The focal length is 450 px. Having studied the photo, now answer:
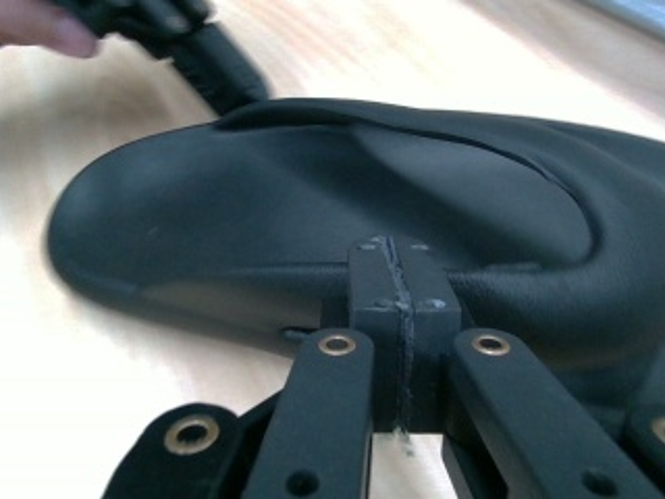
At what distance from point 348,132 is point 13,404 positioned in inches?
6.82

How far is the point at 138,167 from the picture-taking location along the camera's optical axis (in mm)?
209

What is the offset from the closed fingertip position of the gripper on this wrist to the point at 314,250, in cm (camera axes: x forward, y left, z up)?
(6.3, 2.0, 0.6)

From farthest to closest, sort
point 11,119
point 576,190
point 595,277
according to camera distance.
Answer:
point 11,119
point 576,190
point 595,277

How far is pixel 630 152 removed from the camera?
0.171 metres

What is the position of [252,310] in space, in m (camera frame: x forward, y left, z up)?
(0.161, 0.028, -0.022)

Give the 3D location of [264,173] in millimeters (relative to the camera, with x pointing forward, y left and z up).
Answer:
(197, 29, 33)

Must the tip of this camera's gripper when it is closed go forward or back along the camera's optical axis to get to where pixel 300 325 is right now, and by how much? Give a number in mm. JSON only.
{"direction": "forward", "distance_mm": 36}

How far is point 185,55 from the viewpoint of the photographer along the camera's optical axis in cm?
19.4

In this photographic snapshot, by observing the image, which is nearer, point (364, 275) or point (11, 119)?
point (364, 275)

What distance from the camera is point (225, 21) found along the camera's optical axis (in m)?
0.291

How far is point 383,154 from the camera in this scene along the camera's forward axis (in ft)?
0.604

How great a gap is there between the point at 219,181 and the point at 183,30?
6.3 cm

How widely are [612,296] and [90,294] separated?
7.37 inches

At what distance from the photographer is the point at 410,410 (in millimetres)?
82

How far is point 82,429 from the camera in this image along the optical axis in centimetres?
17.0

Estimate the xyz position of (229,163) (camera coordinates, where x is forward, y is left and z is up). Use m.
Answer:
(0.201, 0.045, 0.038)

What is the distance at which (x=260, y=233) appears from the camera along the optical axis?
0.606 ft

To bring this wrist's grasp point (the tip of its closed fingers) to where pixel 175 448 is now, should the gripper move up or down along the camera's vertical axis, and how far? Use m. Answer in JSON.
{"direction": "down", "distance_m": 0.017}

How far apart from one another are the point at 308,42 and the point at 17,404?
225 mm

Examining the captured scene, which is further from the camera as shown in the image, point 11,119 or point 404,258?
point 11,119

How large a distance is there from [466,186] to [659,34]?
0.427 feet

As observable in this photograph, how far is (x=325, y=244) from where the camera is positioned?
17.5 cm

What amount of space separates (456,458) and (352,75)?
20.8 centimetres

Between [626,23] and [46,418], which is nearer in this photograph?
[46,418]

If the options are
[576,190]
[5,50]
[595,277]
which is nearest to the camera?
[595,277]

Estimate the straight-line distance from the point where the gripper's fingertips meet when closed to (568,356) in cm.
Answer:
5.5
